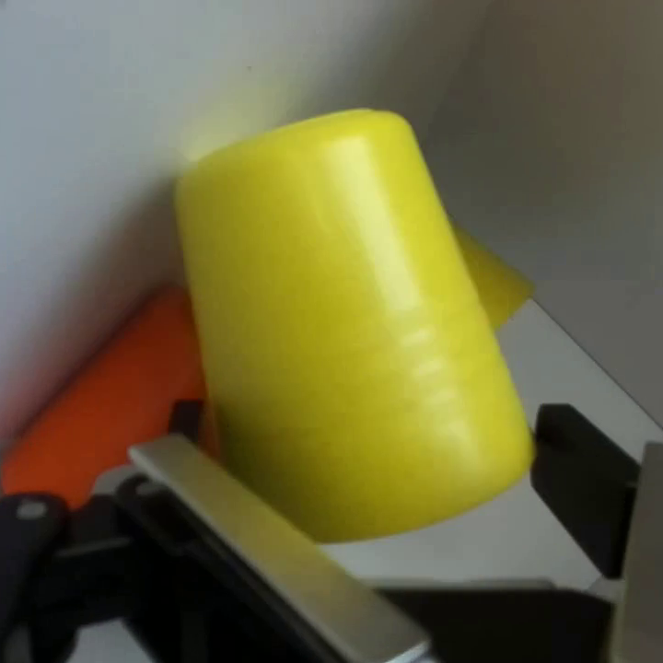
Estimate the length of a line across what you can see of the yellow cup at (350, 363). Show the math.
Physical size ≈ 8.4 cm
Edges: (276, 129), (405, 532)
Apparent size = √((405 − 276)² + (532 − 129)²) = 423 px
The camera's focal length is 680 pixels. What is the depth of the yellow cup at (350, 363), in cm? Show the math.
Depth = focal length × physical size / apparent size = 680 × 8.4 / 423 = 13.5 cm
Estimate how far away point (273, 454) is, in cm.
14.0
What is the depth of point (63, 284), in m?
0.16
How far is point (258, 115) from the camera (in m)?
0.16
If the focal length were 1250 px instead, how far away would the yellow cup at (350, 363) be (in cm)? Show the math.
Depth = focal length × physical size / apparent size = 1250 × 8.4 / 423 = 24.8 cm
